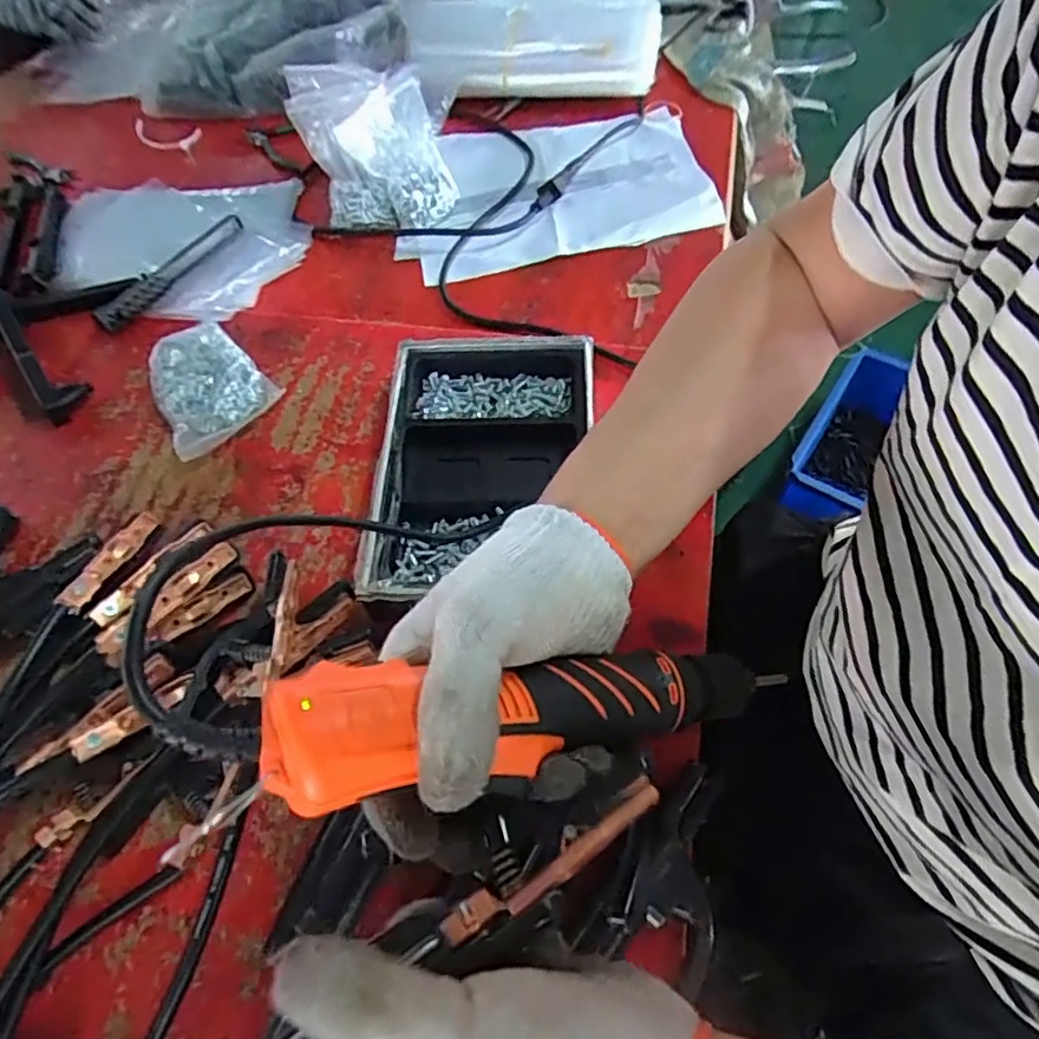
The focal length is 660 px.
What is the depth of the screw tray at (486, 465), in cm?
49.6
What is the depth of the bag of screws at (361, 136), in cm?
66.7
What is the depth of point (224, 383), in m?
0.549
